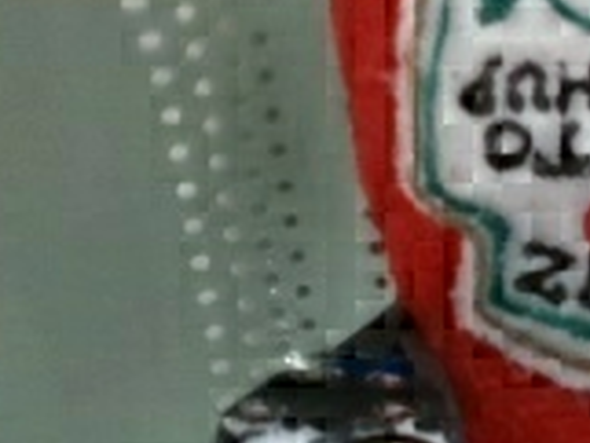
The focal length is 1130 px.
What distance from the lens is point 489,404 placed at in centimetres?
14.6

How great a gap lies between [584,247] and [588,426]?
0.078ft

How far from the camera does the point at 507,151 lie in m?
0.141

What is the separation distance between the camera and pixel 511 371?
0.478 feet

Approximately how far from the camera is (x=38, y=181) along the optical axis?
216 millimetres

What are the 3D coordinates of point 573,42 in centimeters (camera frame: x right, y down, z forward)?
(3.4, -2.2, 13.6)

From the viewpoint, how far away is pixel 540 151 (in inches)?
5.53

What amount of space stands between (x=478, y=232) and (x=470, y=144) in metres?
0.011

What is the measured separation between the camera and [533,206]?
0.142 metres

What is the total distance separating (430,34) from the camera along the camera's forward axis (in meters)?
0.139

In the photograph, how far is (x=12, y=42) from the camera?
20.9cm

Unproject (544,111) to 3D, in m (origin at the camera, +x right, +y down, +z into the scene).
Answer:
(0.031, -0.014, 0.139)

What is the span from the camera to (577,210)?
0.142 m

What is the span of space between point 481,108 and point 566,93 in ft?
0.035

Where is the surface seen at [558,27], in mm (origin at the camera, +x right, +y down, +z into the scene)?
(32, -24, 136)
